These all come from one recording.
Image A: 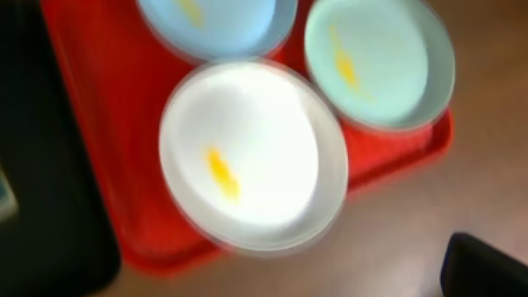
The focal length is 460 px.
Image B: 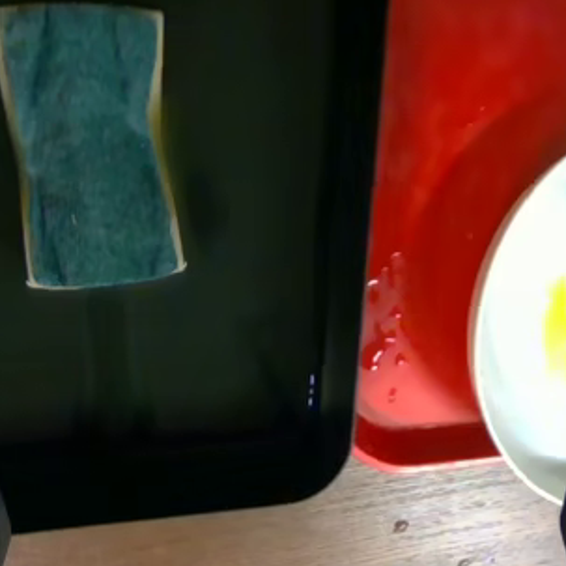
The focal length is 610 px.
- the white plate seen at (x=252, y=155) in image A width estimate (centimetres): 18.6
